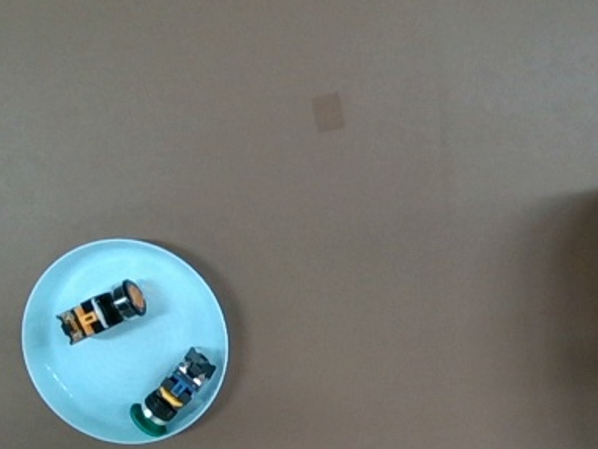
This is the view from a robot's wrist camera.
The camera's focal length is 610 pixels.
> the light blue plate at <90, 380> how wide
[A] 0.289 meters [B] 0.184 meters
B
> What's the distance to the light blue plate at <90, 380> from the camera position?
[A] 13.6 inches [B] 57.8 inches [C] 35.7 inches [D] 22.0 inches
D
